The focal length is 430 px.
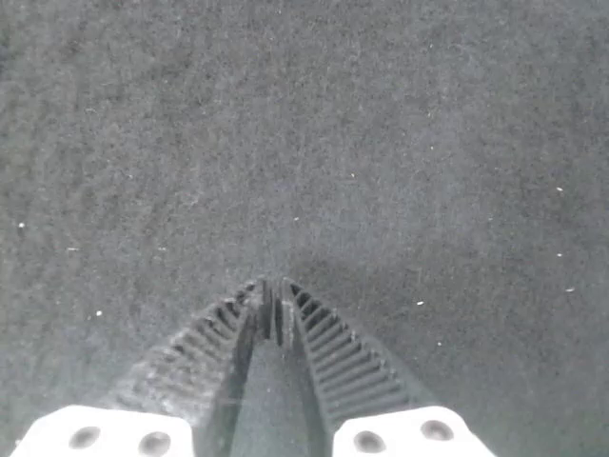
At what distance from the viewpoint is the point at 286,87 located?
0.15m

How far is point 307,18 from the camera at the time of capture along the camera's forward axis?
15.0 centimetres

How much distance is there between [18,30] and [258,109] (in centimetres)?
8.9

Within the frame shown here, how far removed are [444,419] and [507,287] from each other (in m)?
0.08

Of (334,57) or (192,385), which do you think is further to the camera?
(334,57)

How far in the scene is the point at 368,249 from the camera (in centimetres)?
14.2

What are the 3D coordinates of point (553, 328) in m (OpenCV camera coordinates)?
(0.083, 0.034, 0.141)

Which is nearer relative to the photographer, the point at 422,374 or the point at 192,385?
the point at 192,385

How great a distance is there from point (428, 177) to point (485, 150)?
21mm

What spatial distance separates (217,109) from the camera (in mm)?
147

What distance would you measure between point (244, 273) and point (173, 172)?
0.04m

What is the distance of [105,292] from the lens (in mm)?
141

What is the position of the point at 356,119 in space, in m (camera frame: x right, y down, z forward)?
(0.020, -0.035, 0.146)

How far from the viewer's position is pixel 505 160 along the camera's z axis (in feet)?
0.48

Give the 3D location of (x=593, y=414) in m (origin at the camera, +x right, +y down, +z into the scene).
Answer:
(0.095, 0.062, 0.139)

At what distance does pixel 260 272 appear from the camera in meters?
0.14

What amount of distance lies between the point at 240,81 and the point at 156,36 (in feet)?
0.11

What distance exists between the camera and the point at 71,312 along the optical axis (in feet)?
0.46

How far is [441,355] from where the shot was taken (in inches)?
5.52

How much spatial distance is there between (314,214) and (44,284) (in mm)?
91
